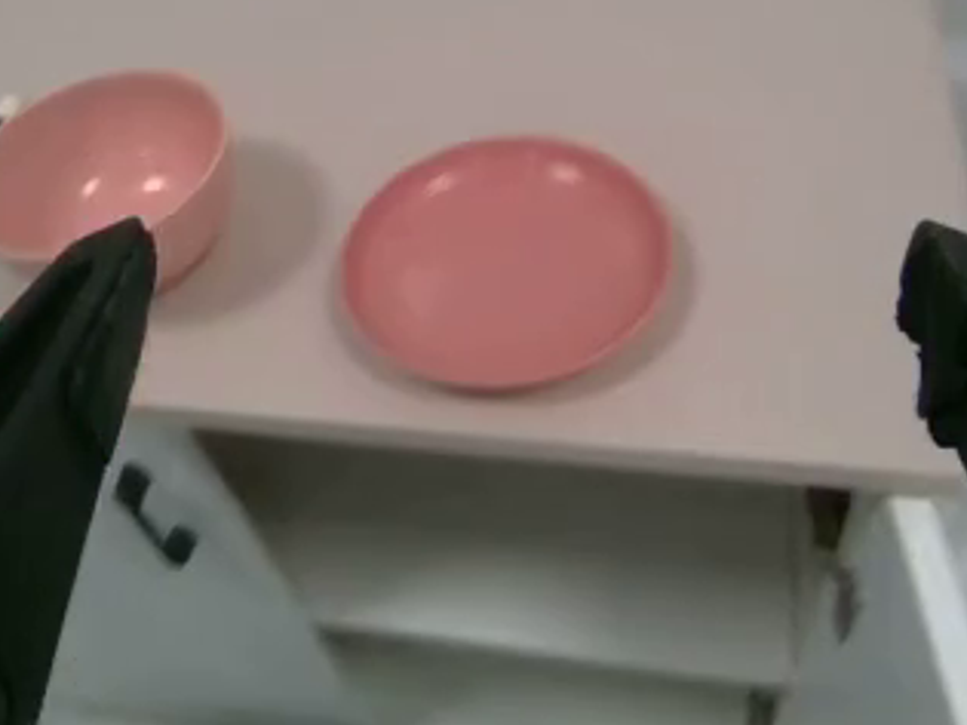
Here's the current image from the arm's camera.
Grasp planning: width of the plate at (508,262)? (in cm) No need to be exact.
17 cm
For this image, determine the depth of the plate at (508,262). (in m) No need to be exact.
0.53 m
